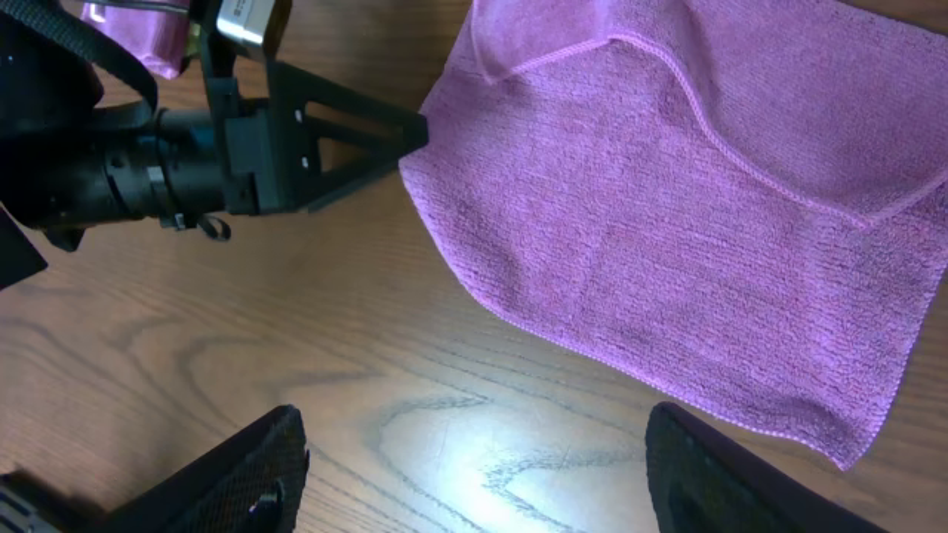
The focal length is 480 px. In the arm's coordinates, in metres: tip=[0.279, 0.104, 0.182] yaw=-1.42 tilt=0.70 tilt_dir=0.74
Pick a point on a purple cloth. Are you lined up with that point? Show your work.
Purple cloth: pixel (676, 176)
Where the gripper would land if lowered straight down: (616, 370)
Error right in the picture: about 0.036 m
Error up in the picture: about 0.107 m
Picture right, in the arm's axes = (cos(yaw), sin(yaw)) = (cos(-1.42), sin(-1.42)) = (0.150, -0.989)
Picture up, in the arm's axes = (-sin(yaw), cos(yaw)) = (0.989, 0.150)
Move = error right * picture right + error up * picture up = 0.036 * (0.150, -0.989) + 0.107 * (0.989, 0.150) = (0.111, -0.020) m
New position = tip + move = (0.279, 0.104) + (0.111, -0.020) = (0.390, 0.084) m
Distance to move = sqrt(0.111^2 + (-0.020)^2) = 0.113 m
Lined up (within 0.02 m)? 0.113 >= 0.02, so no
